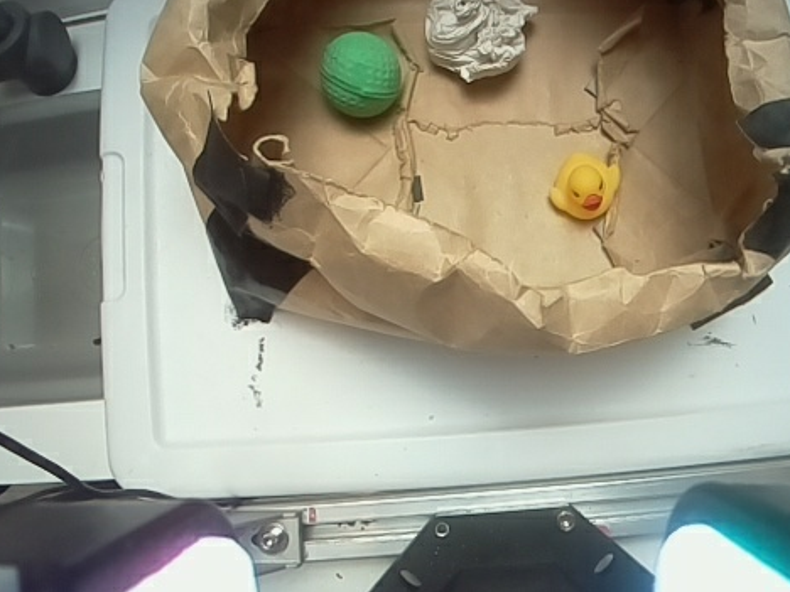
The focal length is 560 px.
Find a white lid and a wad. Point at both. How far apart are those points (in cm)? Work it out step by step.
White lid: at (481, 398), depth ≈ 28.6 cm
Wad: at (478, 22), depth ≈ 27.5 cm
Difference across the image ≈ 19.0 cm
Depth difference = 28.6 - 27.5 = 1.1 cm
Distance = sqrt(difference across the image^2 + depth difference^2) = sqrt(19.0^2 + 1.1^2) = 19.0 cm
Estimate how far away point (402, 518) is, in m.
0.288
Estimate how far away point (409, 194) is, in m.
0.297
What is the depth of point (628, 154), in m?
0.296
